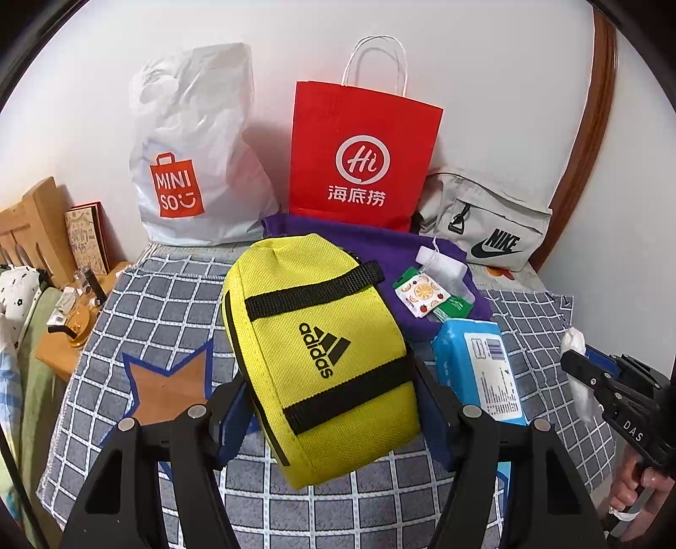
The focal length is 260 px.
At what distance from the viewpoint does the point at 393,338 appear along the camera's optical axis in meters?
0.108

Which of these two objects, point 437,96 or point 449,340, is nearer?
point 449,340

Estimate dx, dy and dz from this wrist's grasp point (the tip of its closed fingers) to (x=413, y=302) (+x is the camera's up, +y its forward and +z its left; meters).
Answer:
(0.021, 0.239, -0.118)

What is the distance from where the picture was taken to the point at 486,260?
0.479 metres

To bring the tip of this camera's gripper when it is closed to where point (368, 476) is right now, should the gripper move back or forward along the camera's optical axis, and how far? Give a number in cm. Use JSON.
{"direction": "forward", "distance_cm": 8.0}

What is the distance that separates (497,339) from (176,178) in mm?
475

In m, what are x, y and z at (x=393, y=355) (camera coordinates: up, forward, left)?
(-0.026, 0.104, -0.025)

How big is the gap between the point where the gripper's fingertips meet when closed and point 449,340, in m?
0.207

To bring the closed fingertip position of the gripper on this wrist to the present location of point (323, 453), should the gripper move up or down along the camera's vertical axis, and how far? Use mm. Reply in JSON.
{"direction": "down", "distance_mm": 23}

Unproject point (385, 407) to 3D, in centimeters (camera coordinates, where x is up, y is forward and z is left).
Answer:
(-4.4, 9.2, -2.0)

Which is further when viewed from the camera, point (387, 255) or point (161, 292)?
point (387, 255)

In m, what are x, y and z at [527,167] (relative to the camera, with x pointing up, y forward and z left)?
(0.319, 0.465, -0.490)

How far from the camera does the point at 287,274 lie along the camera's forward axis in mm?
115

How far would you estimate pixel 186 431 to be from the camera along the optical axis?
6.3 centimetres

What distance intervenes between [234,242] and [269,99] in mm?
280

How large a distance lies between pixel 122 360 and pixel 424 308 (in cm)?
41.9

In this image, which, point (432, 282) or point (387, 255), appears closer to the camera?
point (432, 282)

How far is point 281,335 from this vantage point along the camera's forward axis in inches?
3.94

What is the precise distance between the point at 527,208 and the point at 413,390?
55.8 centimetres

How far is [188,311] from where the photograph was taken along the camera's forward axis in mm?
314

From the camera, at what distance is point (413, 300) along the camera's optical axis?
37.1 cm

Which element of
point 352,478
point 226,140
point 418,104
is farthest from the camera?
point 418,104

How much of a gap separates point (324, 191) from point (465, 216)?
271mm

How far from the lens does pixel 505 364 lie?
0.258 m

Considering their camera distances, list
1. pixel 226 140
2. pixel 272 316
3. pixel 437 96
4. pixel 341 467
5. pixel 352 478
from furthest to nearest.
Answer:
pixel 437 96
pixel 226 140
pixel 352 478
pixel 272 316
pixel 341 467

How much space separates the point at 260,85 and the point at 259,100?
0.030 m

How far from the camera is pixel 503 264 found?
48.5cm
